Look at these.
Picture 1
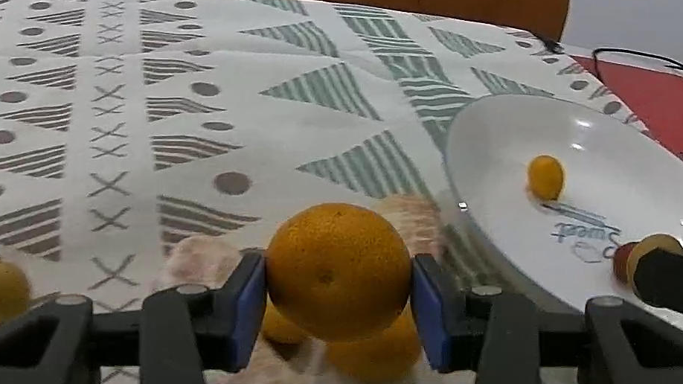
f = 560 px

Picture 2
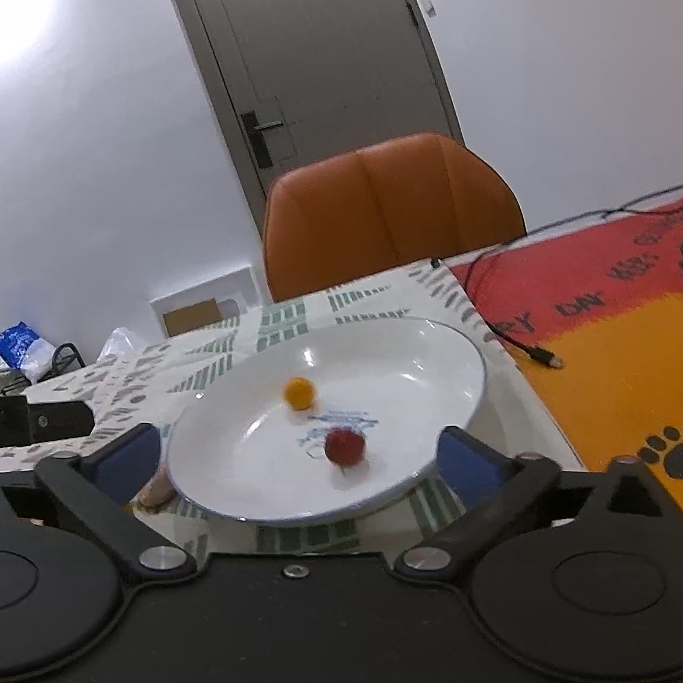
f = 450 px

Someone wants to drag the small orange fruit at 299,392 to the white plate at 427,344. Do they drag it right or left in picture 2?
Right
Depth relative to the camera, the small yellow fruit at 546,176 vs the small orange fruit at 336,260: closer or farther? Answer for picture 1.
Farther
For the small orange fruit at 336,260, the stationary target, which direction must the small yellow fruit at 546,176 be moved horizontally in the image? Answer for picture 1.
Left
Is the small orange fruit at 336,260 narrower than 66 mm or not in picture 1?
Yes
